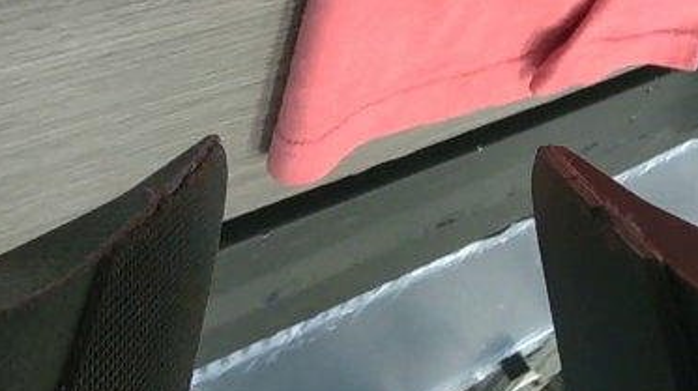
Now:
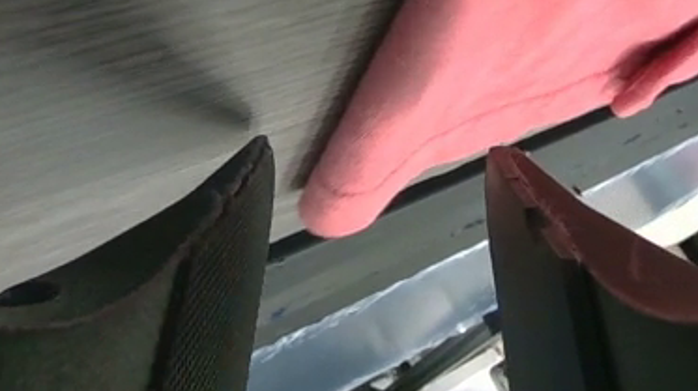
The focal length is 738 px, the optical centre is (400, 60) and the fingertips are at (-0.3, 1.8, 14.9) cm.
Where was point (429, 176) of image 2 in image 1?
[388, 159]
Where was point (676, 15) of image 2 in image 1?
[558, 1]
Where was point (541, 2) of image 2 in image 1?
out of view
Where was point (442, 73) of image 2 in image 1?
[360, 41]
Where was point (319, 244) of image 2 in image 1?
[298, 220]
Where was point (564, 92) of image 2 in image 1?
[481, 74]
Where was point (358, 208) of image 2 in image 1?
[311, 156]
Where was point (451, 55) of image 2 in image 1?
[364, 24]
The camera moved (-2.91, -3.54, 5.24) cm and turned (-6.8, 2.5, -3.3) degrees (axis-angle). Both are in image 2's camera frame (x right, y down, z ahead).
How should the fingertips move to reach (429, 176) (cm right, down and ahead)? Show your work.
In image 1: (388, 159)
Lens distortion: small
Corrected for the turn = (388, 159) rotated by (6.8, -2.5, 3.3) degrees = (353, 69)
Disparity in y = 69 − 176 = -107 px
Pixels from centre = 69 − 60 = 9 px
Depth = (focal length × move down − pixels from centre × move ahead) / disparity = (738 × (-3.54) − 9 × 5.24) / (-107) = (-2612.52 − 47.16) / (-107) = -2659.68 / (-107) = 24.9 cm
Right of the camera = (x − centre x) × depth / focal length = (429 − 400) × 24.9 / 738 = 1.0 cm
Down from the camera = (y − centre y) × depth / focal length = (176 − 60) × 24.9 / 738 = 3.9 cm
Offset = (right, down, depth) − fingertips = (1.0, 3.9, 24.9) − (-0.3, 1.8, 14.9) = (1.3, 2.1, 10.0) cm
If I closed now, would that point be between the fingertips? no
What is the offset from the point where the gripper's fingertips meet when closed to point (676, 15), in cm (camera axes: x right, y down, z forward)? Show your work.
In image 1: (558, 1)
Lens distortion: small
Corrected for the turn = (558, 1) rotated by (6.8, -2.5, 3.3) degrees = (533, -79)
Disparity in x = 533 − 676 = -143 px
Pixels from centre = 533 − 400 = 133 px
Depth = (focal length × move right − pixels from centre × move ahead) / disparity = (738 × (-2.91) − 133 × 5.24) / (-143) = (-2147.58 − 696.92) / (-143) = -2844.5 / (-143) = 19.9 cm
Right of the camera = (x − centre x) × depth / focal length = (676 − 400) × 19.9 / 738 = 7.4 cm
Down from the camera = (y − centre y) × depth / focal length = (15 − 60) × 19.9 / 738 = -1.2 cm
Offset = (right, down, depth) − fingertips = (7.4, -1.2, 19.9) − (-0.3, 1.8, 14.9) = (7.7, -3.0, 5.0) cm
If I closed now, would that point be between the fingertips? no
